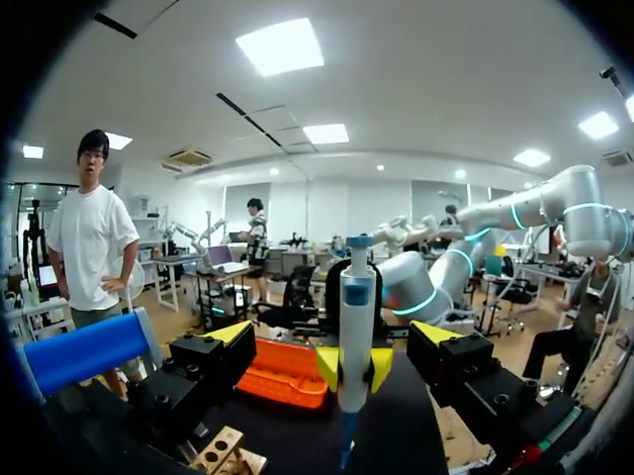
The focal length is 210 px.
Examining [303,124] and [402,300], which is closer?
[402,300]

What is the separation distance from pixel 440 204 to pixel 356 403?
5594mm

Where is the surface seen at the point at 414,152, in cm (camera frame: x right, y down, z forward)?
(172.0, -156.1, 337.1)

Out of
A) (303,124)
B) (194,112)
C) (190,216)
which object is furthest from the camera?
(190,216)

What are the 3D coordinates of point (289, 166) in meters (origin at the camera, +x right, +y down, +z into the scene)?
(-0.583, -1.498, 4.327)

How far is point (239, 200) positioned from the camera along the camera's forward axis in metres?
5.804

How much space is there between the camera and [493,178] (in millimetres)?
3602

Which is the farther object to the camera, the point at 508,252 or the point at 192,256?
the point at 508,252

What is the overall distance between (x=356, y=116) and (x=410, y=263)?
264.6cm

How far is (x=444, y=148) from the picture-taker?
298.2 centimetres

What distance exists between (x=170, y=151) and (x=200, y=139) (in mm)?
816

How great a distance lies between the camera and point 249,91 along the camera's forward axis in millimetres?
1809

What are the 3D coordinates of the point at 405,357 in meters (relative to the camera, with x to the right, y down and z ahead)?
(0.285, 0.389, 0.576)

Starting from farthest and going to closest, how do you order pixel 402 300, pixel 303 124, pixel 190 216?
1. pixel 190 216
2. pixel 303 124
3. pixel 402 300

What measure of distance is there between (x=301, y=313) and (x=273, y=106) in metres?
2.303

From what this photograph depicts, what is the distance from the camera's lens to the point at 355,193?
5.135 metres

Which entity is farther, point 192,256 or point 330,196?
point 330,196

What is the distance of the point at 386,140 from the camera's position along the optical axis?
3.130 meters

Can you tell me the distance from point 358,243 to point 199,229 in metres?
6.219

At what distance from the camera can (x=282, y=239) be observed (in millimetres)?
5489

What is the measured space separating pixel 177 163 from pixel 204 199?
6.910ft

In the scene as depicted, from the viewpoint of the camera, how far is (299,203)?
539.7 cm

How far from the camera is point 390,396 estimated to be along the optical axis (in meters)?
0.400
